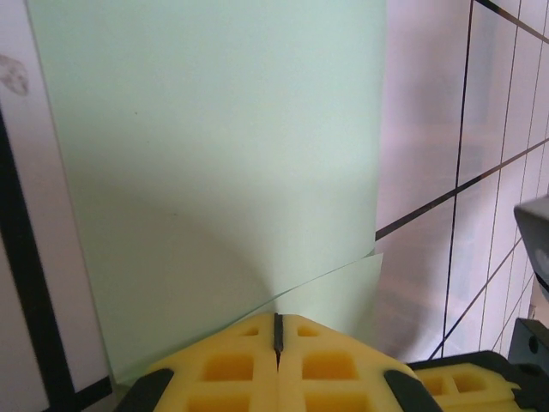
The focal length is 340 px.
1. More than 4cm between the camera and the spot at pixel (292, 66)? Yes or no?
Yes
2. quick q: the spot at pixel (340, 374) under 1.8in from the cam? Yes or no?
No
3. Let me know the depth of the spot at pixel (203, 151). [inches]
2.8in
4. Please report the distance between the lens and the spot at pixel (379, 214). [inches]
5.2in
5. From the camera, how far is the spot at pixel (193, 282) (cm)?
7.5cm
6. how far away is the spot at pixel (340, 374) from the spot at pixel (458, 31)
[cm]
16.7cm
